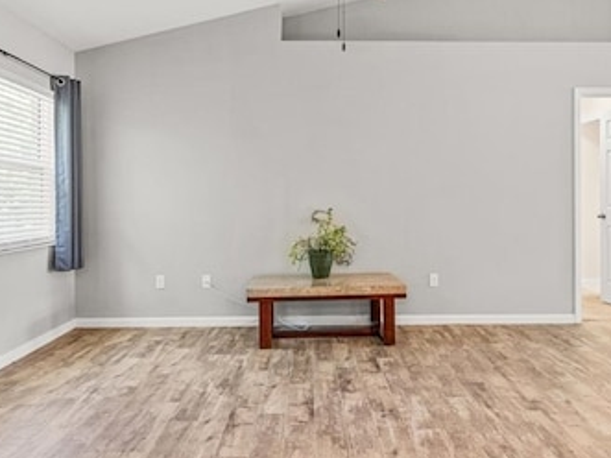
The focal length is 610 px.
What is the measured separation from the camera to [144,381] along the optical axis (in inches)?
157

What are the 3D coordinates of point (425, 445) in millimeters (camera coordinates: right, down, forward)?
(560, 1005, 2843)

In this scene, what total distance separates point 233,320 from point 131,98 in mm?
2228

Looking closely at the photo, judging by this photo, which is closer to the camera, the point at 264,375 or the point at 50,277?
the point at 264,375

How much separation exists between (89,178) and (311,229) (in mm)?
2074

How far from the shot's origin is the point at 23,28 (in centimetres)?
465

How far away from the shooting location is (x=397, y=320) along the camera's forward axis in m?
5.65

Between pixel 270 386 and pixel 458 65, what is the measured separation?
3460mm

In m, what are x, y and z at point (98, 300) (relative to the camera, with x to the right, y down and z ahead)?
(-1.90, 0.65, 5.70)

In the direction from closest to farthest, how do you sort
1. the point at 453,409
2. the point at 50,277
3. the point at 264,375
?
1. the point at 453,409
2. the point at 264,375
3. the point at 50,277

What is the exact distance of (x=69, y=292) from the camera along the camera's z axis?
219 inches

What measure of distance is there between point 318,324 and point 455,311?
127 centimetres

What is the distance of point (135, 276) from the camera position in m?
5.67

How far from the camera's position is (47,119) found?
17.1ft

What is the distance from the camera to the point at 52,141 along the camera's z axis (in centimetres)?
530

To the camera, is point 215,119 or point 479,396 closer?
point 479,396

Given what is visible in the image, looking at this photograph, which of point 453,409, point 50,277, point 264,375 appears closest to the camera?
point 453,409

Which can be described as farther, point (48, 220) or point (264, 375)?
point (48, 220)

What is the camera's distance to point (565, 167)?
18.3ft

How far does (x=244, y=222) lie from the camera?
563 centimetres

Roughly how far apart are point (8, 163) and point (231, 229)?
6.29 feet

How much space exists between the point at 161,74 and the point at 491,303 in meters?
3.70

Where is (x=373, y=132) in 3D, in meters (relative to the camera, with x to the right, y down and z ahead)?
(0.63, -0.90, 5.59)
